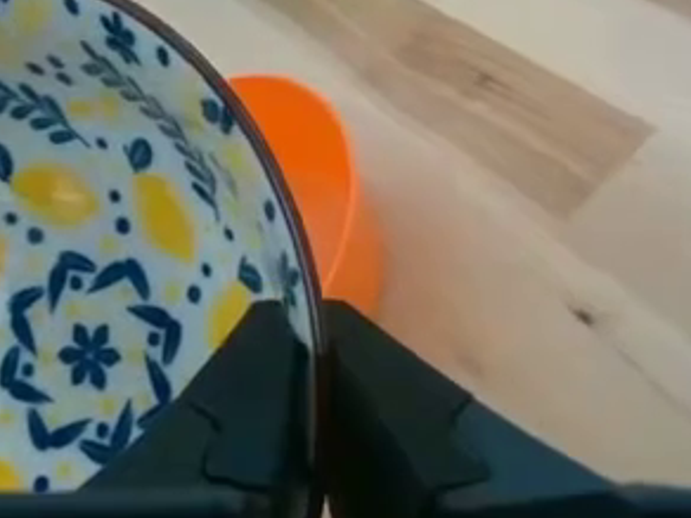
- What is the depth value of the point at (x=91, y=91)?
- Roughly 12.5 cm.
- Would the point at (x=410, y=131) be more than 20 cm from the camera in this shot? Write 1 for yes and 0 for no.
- 1
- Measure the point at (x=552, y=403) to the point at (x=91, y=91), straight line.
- Close to 15.3 cm.
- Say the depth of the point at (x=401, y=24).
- Looks like 30.5 cm.
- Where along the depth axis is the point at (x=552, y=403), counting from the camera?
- 22.0 cm, roughly.
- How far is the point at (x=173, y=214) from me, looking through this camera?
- Close to 13.2 cm.
